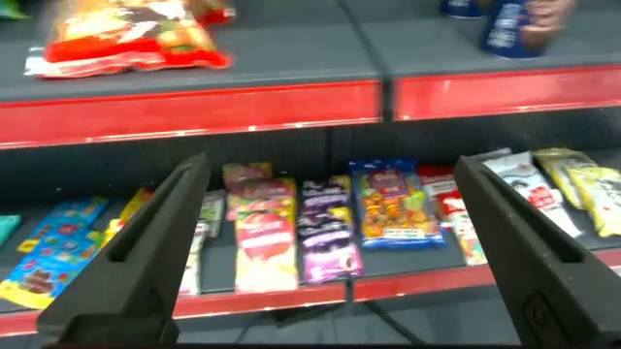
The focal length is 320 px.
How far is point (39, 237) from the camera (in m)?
0.654
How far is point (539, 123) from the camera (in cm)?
78.5
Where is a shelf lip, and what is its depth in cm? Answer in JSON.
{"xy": [444, 96], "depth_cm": 31.0}
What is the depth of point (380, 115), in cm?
31.2
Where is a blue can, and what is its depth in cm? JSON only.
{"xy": [522, 27], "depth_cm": 29.4}
